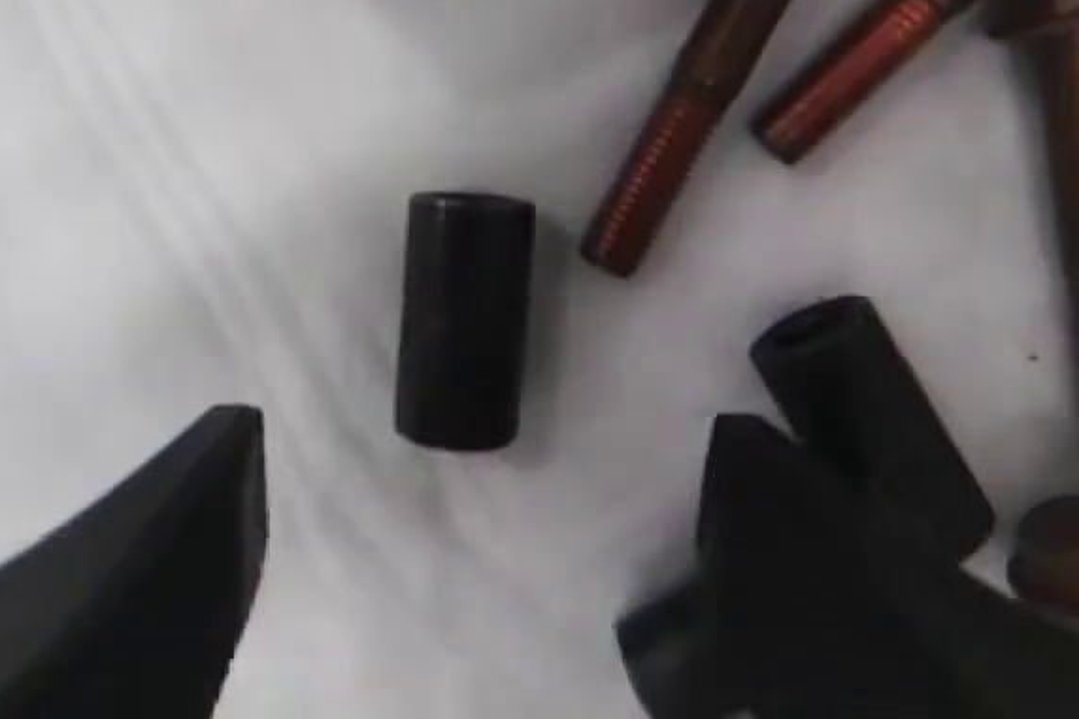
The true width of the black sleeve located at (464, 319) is 2 centimeters.
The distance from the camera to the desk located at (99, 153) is 14 centimeters.
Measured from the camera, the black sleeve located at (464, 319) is 13 centimeters away.
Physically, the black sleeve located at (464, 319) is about 4 centimeters in length.
